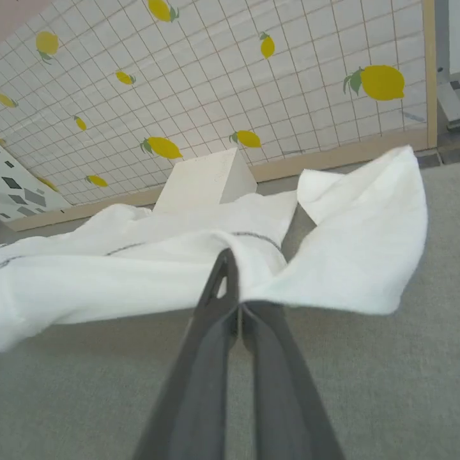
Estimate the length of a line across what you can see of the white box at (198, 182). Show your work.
True size ≈ 25.7 cm
Edges: (162, 191), (250, 170)
Size in pixels = √((250 − 162)² + (191 − 170)²) = 90 px
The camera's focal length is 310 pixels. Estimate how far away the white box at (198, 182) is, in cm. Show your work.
Depth = focal length × true size / size in pixels = 310 × 25.7 / 90 = 88.5 cm
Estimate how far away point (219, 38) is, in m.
0.660
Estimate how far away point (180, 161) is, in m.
0.965
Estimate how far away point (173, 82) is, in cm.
76.0
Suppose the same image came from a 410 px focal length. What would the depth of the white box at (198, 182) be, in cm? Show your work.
Depth = focal length × true size / size in pixels = 410 × 25.7 / 90 = 117.1 cm
